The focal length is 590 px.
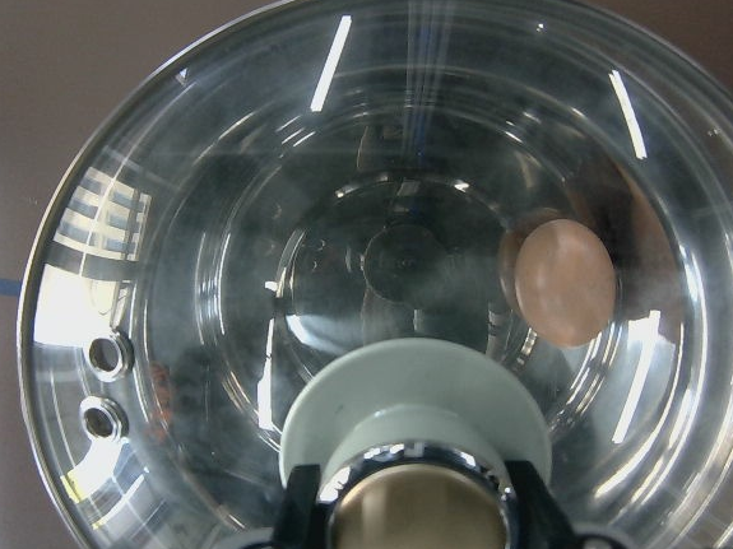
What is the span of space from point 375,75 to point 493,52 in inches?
1.68

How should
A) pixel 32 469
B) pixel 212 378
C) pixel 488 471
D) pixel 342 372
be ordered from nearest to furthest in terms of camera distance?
1. pixel 488 471
2. pixel 342 372
3. pixel 212 378
4. pixel 32 469

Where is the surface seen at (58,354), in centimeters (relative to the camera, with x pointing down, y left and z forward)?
(2.7, 10.3, 19.8)

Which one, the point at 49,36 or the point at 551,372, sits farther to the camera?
the point at 49,36

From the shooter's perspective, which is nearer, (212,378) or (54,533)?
(212,378)

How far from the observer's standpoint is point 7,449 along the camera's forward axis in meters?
0.38

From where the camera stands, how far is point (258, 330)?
0.26m

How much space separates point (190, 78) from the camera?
18.4 centimetres

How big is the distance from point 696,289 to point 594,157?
0.197 feet

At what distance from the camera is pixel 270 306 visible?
26.2 centimetres

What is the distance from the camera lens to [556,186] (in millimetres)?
248

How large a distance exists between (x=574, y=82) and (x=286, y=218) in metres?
0.13

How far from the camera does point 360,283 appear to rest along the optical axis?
0.926ft

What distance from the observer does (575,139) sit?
21.7 centimetres

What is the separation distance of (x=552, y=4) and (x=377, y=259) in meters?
0.14

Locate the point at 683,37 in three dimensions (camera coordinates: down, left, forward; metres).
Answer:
(-0.121, -0.161, 0.297)

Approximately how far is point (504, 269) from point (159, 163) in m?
0.16

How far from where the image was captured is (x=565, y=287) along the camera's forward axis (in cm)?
24.9

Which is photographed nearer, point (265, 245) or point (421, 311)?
point (265, 245)

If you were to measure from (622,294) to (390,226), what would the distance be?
0.349 feet

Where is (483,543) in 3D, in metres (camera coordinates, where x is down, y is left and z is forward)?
(0.058, -0.025, 0.127)

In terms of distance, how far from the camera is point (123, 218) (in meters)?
0.20

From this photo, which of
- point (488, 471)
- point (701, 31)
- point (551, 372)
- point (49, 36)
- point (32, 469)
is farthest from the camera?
point (32, 469)
